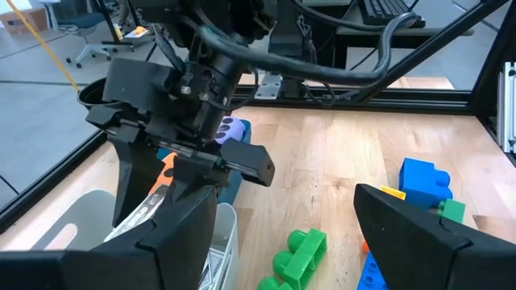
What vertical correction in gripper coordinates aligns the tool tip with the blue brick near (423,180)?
10.4 cm down
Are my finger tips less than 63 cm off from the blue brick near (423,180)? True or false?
true
